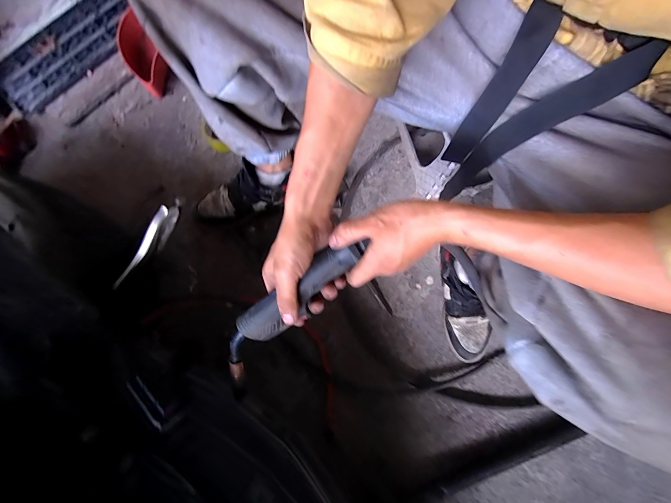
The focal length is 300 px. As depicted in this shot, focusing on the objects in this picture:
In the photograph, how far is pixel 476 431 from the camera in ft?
1.989

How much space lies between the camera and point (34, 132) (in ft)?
2.493

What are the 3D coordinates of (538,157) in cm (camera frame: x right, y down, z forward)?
(21.8, -10.1, 31.9)

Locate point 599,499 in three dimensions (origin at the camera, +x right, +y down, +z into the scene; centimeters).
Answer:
(52.3, 49.2, 58.9)

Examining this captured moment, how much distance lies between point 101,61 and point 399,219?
3.160 ft

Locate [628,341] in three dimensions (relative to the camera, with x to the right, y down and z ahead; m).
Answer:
(0.223, 0.068, 0.227)

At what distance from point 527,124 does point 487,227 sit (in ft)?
0.490

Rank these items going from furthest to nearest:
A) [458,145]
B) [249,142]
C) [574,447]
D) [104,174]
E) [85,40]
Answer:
[85,40]
[104,174]
[574,447]
[249,142]
[458,145]

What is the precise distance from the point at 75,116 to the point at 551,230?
105.7 cm

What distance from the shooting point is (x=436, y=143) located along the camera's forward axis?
29.82 inches

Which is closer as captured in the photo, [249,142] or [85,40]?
[249,142]

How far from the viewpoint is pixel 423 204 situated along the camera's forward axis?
0.288 meters

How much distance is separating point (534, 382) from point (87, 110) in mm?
1097

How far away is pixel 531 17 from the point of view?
27.8cm

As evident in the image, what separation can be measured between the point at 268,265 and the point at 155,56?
724 millimetres

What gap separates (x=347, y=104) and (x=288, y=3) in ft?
0.403

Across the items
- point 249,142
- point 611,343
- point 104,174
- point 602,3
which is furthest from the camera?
point 104,174

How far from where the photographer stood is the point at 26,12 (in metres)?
0.772

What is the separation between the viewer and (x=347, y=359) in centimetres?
63.0

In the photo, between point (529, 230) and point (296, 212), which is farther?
point (296, 212)

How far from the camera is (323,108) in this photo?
296 millimetres

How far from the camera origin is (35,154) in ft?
2.467

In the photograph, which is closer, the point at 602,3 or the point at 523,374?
the point at 602,3
